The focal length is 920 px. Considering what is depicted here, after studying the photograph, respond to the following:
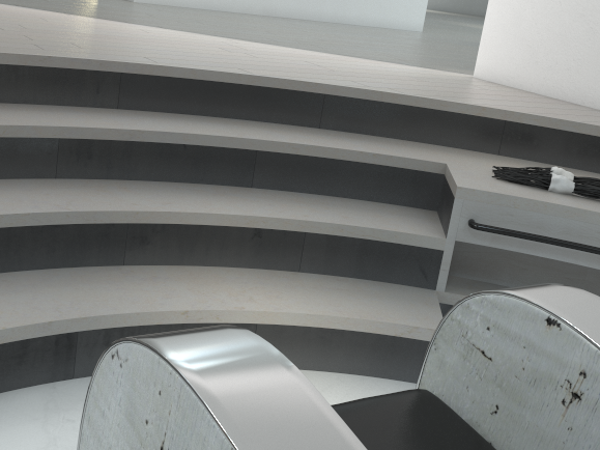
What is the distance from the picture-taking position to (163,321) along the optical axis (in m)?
2.46

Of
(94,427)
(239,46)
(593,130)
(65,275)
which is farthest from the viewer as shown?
(239,46)

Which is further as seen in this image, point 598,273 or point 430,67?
point 430,67

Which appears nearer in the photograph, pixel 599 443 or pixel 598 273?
pixel 599 443

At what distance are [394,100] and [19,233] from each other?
1595mm

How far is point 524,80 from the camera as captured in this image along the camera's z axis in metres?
4.31

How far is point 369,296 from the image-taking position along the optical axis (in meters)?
2.84

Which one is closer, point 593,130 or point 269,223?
point 269,223

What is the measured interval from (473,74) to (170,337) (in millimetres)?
3860

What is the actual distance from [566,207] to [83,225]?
4.77ft

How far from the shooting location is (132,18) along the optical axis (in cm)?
510

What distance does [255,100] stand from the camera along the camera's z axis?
345 centimetres

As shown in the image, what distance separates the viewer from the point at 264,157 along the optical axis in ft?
10.4

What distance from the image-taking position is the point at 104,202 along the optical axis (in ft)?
8.97

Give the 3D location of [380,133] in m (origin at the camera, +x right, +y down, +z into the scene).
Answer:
(0.31, -0.35, 3.55)

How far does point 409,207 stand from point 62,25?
195cm

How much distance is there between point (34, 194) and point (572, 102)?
2450 mm

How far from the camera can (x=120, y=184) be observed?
297 cm

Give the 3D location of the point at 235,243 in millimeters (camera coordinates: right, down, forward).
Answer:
(-201, 56, 2863)

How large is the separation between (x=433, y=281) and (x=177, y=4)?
4269 millimetres

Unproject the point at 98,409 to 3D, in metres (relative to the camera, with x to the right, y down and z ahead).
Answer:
(-0.27, 0.25, 1.21)

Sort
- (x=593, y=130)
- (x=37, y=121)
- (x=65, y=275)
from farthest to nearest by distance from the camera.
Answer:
(x=593, y=130)
(x=37, y=121)
(x=65, y=275)

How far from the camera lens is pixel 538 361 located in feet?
4.85
